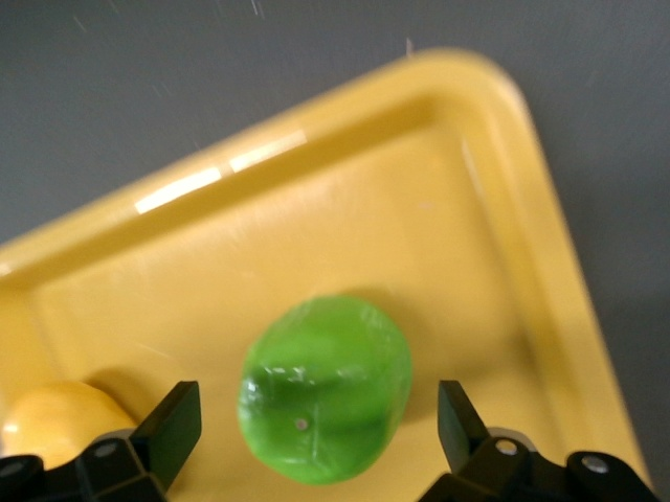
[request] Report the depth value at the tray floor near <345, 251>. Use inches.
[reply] 8.1 inches.
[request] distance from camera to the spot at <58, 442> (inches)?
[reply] 8.3 inches.
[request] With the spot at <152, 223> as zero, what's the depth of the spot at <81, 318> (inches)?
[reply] 1.3 inches.
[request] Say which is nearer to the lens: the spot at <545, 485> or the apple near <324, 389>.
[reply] The spot at <545, 485>.
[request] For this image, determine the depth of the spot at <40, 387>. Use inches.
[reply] 9.0 inches.
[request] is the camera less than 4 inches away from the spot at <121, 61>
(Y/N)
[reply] N.
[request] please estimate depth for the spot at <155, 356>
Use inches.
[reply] 9.4 inches.
